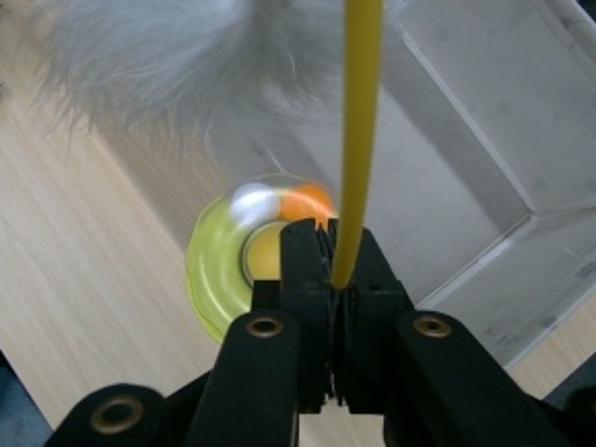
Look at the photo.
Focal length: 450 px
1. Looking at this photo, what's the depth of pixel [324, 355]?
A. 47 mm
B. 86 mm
B
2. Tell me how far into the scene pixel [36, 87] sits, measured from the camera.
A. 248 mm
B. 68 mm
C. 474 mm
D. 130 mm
C
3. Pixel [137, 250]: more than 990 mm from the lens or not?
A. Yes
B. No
B
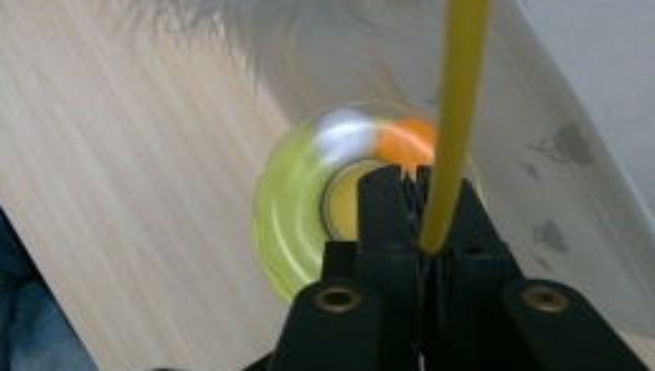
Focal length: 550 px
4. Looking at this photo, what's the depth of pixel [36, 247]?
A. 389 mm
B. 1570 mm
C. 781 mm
A
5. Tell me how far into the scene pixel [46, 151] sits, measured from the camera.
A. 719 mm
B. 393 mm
B
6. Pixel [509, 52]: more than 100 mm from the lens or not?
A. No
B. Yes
B
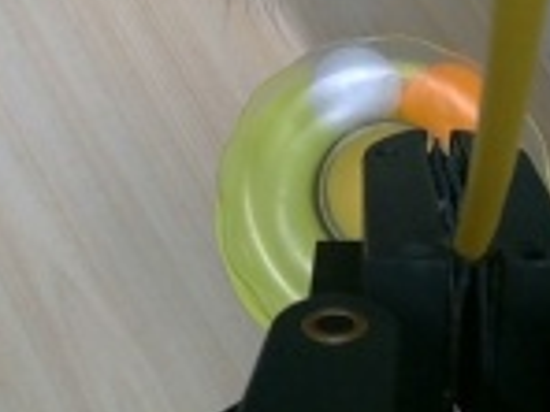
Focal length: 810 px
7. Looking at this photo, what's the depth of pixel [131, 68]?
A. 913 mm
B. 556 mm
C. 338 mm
C
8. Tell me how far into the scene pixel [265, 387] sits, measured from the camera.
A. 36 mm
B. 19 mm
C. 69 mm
C
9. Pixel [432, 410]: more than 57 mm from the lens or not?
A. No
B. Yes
B
